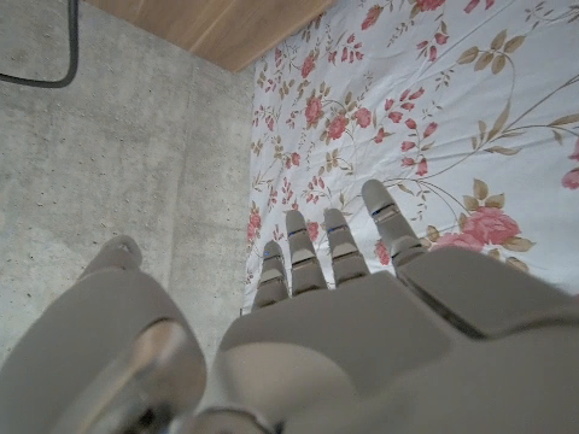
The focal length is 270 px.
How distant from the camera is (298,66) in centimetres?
73.7

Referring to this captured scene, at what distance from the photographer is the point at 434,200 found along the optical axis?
42.5cm

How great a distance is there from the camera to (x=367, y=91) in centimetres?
55.1

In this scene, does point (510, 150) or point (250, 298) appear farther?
point (250, 298)

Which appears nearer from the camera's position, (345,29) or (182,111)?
(345,29)

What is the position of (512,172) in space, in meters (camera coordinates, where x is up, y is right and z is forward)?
(0.047, 0.263, 0.363)

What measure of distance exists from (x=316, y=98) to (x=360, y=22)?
0.504 ft

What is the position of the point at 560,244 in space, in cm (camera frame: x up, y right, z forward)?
(-2.8, 28.0, 32.0)

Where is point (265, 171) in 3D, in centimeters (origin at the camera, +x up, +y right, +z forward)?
(12.3, -7.5, 80.2)

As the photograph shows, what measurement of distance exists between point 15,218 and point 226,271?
0.597 m

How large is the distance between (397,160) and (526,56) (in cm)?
17.8

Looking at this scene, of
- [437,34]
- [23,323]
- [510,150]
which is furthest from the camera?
[23,323]

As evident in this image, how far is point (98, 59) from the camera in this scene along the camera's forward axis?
66.6 centimetres

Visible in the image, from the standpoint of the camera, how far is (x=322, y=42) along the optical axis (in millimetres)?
672

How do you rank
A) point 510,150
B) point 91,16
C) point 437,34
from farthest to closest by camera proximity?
point 91,16
point 437,34
point 510,150

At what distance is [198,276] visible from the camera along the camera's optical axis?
2.844 feet

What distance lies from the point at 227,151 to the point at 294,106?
1.010 feet

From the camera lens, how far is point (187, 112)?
829 millimetres

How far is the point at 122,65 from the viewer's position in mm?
706

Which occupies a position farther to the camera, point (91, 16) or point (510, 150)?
point (91, 16)

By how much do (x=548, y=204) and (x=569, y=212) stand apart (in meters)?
0.018

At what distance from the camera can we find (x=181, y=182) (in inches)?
32.40

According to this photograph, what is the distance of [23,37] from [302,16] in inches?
26.24
